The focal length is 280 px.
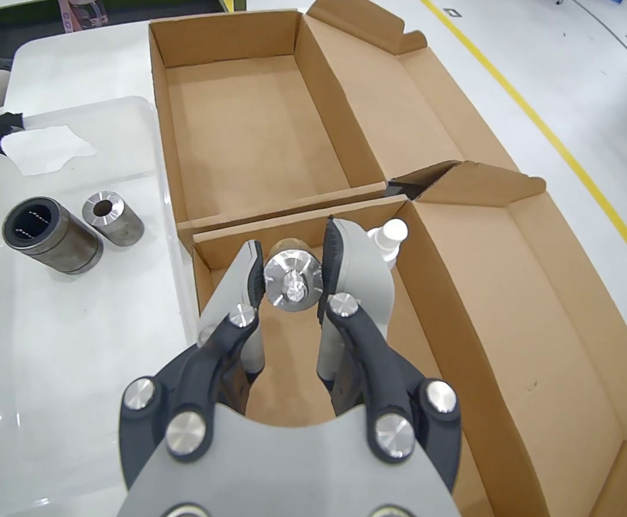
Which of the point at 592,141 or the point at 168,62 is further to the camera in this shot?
the point at 592,141

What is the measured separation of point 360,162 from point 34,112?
446 millimetres

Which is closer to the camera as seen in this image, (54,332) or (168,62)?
(54,332)

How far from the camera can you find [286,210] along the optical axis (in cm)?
25.8

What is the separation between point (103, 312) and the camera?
267mm

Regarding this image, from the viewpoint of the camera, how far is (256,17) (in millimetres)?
363

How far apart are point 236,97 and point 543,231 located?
1.520ft

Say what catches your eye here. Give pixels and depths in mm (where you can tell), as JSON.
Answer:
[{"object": "clear plastic tray", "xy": [56, 319]}, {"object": "smaller silver sleeve", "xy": [112, 218], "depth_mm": 249}, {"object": "small white bottle", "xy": [390, 234], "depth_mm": 176}, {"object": "dark cylindrical bushing", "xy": [51, 234], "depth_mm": 216}, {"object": "torn white paper scrap", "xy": [44, 150], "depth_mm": 248}]

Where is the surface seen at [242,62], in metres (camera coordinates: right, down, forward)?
(-0.112, -0.306, 0.408)

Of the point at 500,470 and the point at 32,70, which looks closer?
the point at 500,470

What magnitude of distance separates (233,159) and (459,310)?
11.94 inches

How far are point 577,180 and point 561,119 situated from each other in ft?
1.59

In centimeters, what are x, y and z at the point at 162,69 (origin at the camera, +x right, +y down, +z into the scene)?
(-21.0, -26.2, 35.6)

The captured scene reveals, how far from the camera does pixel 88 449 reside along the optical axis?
0.748 ft

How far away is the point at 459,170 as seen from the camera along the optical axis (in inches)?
10.34

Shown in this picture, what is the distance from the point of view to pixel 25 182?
0.883 feet

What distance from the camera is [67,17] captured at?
557 millimetres

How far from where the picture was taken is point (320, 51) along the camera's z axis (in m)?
0.35
